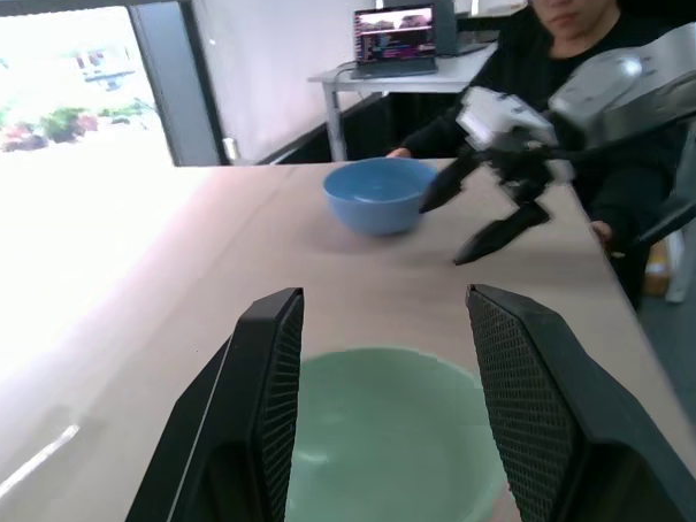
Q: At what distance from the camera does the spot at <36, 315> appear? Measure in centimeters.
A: About 43.5 cm.
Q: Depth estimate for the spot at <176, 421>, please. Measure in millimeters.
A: 65 mm from the camera.
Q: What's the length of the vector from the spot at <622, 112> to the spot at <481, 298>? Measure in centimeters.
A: Somewhere around 30.4 cm.
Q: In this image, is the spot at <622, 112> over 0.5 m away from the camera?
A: No.
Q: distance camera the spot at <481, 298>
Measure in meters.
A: 0.095 m or so.
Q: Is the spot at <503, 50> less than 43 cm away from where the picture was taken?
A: No.
